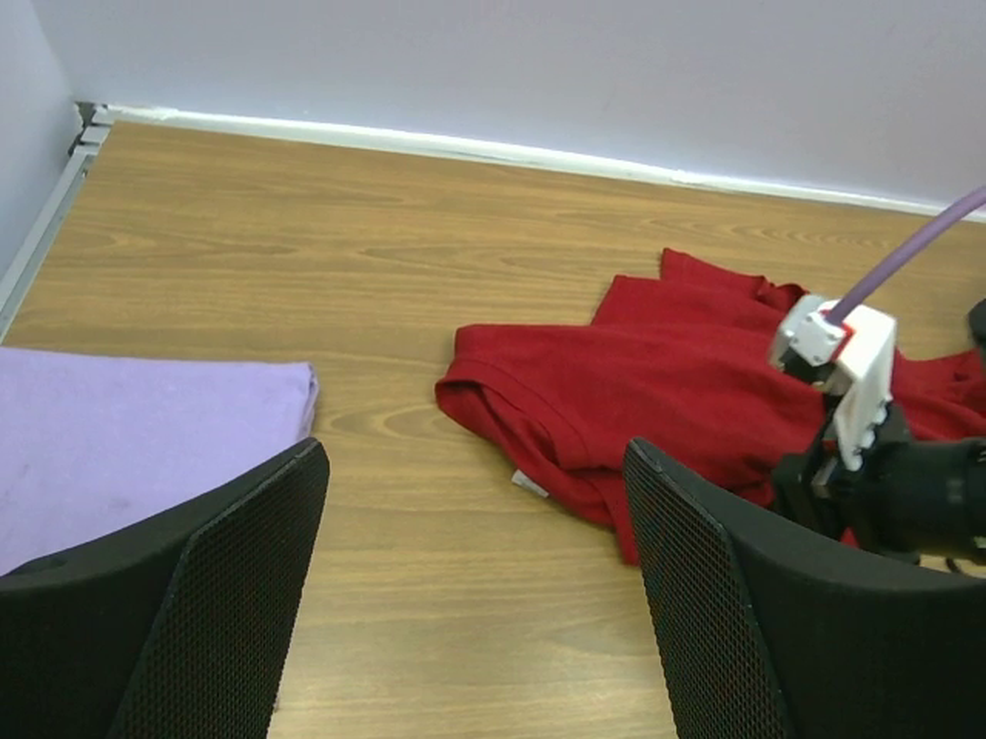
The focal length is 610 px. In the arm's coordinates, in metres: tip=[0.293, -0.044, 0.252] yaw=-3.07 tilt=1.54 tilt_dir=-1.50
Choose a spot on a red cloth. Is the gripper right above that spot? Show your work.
Red cloth: pixel (669, 368)
Where the gripper would land: (408, 667)
Gap right in the picture ~ 0.165 m
Gap up in the picture ~ 0.193 m
Picture right, in the arm's axes = (cos(yaw), sin(yaw)) = (cos(-3.07), sin(-3.07)) = (-0.997, -0.072)
Picture up, in the arm's axes = (-sin(yaw), cos(yaw)) = (0.072, -0.997)
Move = gap right * picture right + gap up * picture up = 0.165 * (-0.997, -0.072) + 0.193 * (0.072, -0.997) = (-0.151, -0.204) m
Target = tip + move = (0.293, -0.044) + (-0.151, -0.204) = (0.142, -0.248) m
Length of the move = sqrt((-0.151)**2 + (-0.204)**2) = 0.254 m
Lined up (within 0.02 m)? 0.254 >= 0.02, so no
